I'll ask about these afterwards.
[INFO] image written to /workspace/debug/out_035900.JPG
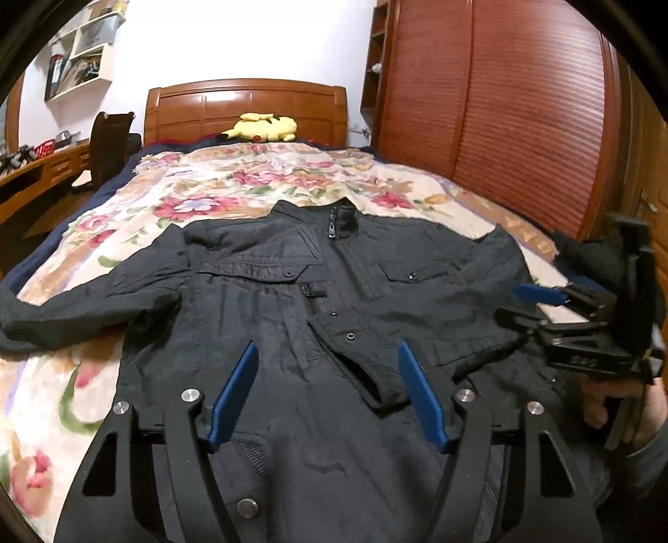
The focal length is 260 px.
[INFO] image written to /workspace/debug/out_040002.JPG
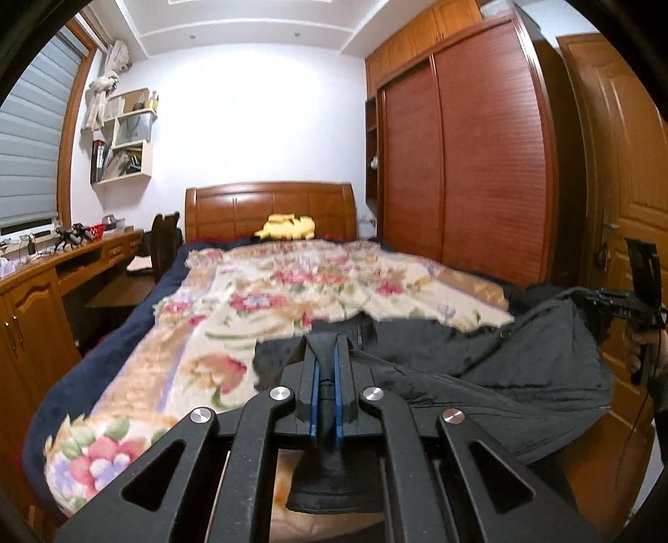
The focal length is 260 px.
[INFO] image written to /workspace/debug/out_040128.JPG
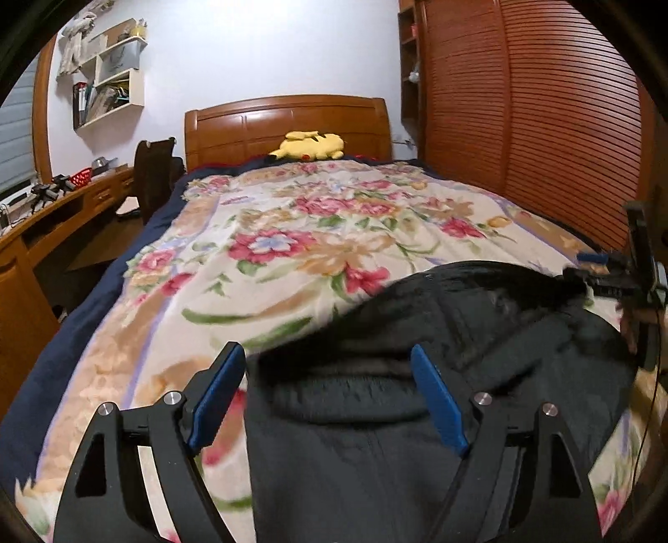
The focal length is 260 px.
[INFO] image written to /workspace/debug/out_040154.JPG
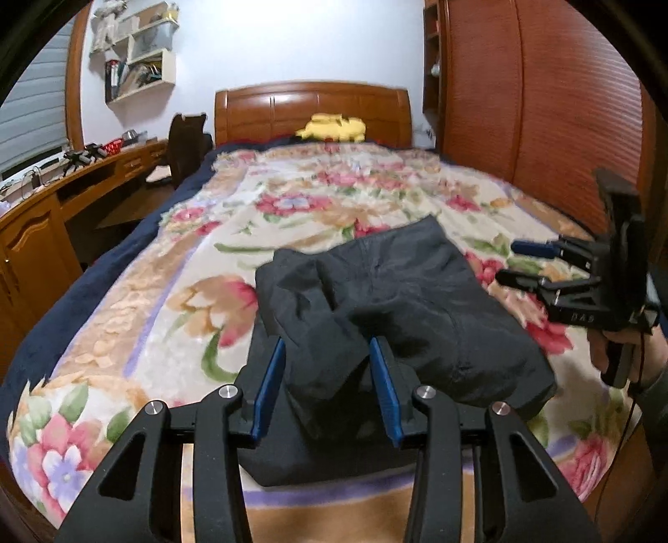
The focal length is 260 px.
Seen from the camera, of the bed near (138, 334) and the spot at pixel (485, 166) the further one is the spot at pixel (485, 166).
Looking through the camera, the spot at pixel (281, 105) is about 142.9 cm away.
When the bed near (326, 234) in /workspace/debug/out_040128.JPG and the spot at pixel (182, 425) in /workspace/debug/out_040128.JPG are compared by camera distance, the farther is the bed near (326, 234) in /workspace/debug/out_040128.JPG.
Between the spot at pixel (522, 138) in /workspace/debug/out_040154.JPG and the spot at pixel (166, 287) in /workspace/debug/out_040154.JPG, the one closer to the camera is the spot at pixel (166, 287) in /workspace/debug/out_040154.JPG.
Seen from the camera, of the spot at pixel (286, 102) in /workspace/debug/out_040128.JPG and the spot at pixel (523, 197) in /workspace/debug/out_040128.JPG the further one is the spot at pixel (286, 102) in /workspace/debug/out_040128.JPG.
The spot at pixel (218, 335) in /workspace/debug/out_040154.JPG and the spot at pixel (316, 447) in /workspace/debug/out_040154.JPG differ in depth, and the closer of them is the spot at pixel (316, 447) in /workspace/debug/out_040154.JPG.
